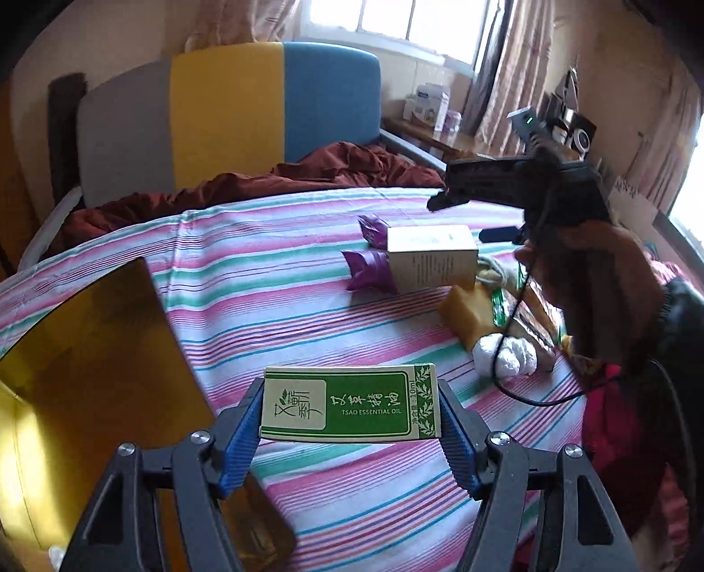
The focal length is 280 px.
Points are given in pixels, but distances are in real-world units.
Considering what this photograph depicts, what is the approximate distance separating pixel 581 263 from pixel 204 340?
315 mm

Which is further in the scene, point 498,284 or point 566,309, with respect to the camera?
point 498,284

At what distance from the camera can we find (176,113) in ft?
1.981

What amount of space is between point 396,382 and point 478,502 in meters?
0.157

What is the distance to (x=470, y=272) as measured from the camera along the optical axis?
27.9 cm

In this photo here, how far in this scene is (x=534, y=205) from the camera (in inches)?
6.40

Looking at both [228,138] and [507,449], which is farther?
[228,138]

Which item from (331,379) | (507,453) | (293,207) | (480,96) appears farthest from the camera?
(480,96)

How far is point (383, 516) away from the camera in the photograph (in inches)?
5.36

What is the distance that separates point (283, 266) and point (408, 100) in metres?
1.310

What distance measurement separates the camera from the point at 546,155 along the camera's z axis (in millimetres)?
139

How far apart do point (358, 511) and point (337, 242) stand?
0.302 m

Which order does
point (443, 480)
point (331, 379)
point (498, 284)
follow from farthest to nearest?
point (498, 284), point (443, 480), point (331, 379)

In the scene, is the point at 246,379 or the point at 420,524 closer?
the point at 420,524

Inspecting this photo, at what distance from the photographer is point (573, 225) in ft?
0.466

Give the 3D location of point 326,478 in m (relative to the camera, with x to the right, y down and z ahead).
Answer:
(-0.017, 0.131, 0.153)

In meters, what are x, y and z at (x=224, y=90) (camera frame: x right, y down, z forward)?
(-0.396, -0.633, 0.636)

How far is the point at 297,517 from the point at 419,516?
0.278ft

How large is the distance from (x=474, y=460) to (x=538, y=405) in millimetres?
228

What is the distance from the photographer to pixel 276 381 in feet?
0.323

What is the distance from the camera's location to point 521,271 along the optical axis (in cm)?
29.0

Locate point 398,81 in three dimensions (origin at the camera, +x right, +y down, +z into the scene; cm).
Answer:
(23.7, -106.0, 110.9)

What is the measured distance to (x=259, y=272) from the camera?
0.964 feet
